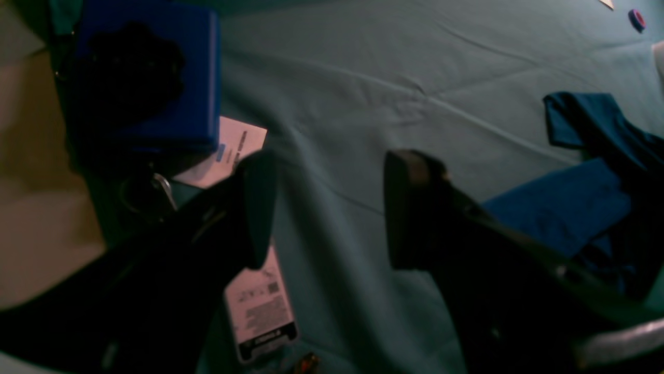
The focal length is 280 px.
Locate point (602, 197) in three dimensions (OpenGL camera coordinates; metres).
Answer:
(0.354, -0.009, -0.372)

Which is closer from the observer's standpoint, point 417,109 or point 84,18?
point 84,18

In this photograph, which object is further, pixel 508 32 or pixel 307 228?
pixel 508 32

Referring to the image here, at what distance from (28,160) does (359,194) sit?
27.9 cm

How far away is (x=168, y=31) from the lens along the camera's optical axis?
22.9 cm

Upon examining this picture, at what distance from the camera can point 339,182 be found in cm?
28.4

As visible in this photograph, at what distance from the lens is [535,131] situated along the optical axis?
0.376 meters

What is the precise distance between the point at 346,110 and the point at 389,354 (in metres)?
0.245

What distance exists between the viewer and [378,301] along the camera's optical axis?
267 mm

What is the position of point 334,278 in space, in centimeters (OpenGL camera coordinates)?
(-0.3, -8.1, -26.0)

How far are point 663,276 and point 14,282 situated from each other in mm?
708

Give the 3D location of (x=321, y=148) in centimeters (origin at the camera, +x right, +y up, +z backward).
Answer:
(-1.7, 4.2, -28.7)

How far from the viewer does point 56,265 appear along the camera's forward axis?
0.212 meters

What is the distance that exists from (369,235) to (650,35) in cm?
70.1

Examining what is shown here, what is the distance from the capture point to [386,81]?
0.328m

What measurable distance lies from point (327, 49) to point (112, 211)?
261 mm

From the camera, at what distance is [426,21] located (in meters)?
0.368

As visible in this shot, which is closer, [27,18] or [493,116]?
[27,18]

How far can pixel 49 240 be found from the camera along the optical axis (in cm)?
21.4

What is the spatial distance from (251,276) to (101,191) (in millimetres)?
141

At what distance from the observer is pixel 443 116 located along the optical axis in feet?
1.115
